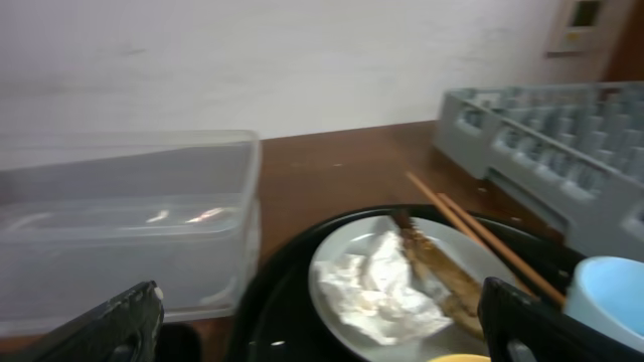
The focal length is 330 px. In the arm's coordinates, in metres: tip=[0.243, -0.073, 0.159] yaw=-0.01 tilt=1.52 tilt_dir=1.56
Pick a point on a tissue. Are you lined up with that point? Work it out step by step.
Tissue: at (377, 287)
Where the gripper would land if lowered straight down: below the picture
Error right in the picture ≈ 0.050 m
Error up in the picture ≈ 0.136 m
Picture right, in the arm's axes = (cos(yaw), sin(yaw)) = (cos(-0.01), sin(-0.01)) = (1.000, -0.010)
Picture up, in the arm's axes = (-sin(yaw), cos(yaw)) = (0.010, 1.000)
Move = error right * picture right + error up * picture up = 0.050 * (1.000, -0.010) + 0.136 * (0.010, 1.000) = (0.051, 0.136) m
Target = tip + move = (0.243, -0.073) + (0.051, 0.136) = (0.294, 0.063) m
Distance to move = sqrt(0.051^2 + 0.136^2) = 0.145 m
Lined up (within 0.02 m)? 0.145 >= 0.02, so no
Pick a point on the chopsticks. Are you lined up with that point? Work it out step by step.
Chopsticks: at (473, 231)
Where the gripper would land if lowered straight down: below the picture
Error right in the picture ≈ 0.174 m
Error up in the picture ≈ 0.230 m
Picture right, in the arm's axes = (cos(yaw), sin(yaw)) = (cos(-0.01), sin(-0.01)) = (1.000, -0.010)
Picture up, in the arm's axes = (-sin(yaw), cos(yaw)) = (0.010, 1.000)
Move = error right * picture right + error up * picture up = 0.174 * (1.000, -0.010) + 0.230 * (0.010, 1.000) = (0.176, 0.228) m
Target = tip + move = (0.243, -0.073) + (0.176, 0.228) = (0.419, 0.155) m
Distance to move = sqrt(0.176^2 + 0.228^2) = 0.288 m
Lined up (within 0.02 m)? 0.288 >= 0.02, so no
